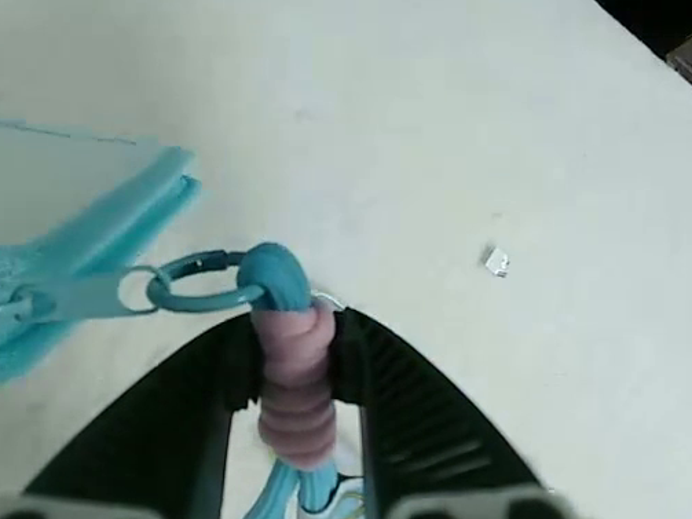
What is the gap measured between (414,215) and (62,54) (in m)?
0.19

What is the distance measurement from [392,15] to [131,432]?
0.967 feet

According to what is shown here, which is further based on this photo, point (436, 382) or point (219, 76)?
point (219, 76)

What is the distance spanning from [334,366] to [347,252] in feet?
0.60

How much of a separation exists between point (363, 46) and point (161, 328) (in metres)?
0.18

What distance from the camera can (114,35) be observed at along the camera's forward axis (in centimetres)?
30.1

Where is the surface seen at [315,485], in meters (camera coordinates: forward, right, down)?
(0.158, -0.008, 0.056)

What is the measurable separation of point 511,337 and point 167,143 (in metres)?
0.20

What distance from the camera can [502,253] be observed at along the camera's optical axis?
331 millimetres

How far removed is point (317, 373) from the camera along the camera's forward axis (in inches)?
5.08

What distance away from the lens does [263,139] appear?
12.11 inches

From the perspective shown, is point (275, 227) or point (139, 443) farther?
point (275, 227)

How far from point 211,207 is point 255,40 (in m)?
0.09

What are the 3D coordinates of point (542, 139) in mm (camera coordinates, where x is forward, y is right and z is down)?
(345, 109, -66)

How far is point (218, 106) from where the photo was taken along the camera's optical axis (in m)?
0.30

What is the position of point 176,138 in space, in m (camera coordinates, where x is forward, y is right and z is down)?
(0.298, -0.083, -0.059)

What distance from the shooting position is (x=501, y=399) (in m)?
0.32

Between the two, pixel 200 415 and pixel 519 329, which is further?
pixel 519 329

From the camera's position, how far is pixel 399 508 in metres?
0.08

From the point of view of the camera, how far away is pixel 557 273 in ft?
1.10

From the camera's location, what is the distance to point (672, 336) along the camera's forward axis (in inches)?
13.61
